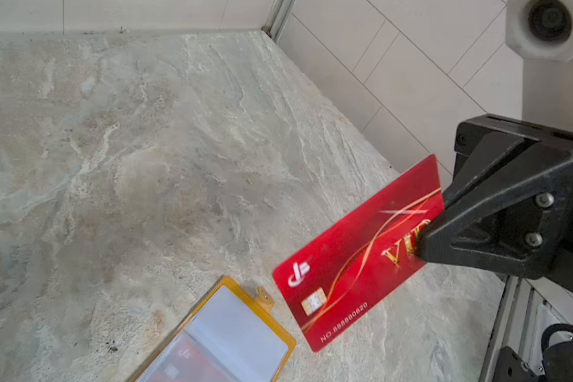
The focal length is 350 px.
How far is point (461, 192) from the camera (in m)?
0.176
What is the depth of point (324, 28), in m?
0.782
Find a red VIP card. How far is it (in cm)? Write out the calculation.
Pixel: (360, 258)
Opposite edges: (292, 313), (442, 200)
Size in the image = √((442 - 292)² + (313 - 200)²) = 188 px
Physical size ≈ 8.6 cm
Distance from the camera = focal length × physical size / size in the image = 350 × 8.6 / 188 = 16.0 cm
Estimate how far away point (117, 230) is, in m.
0.369
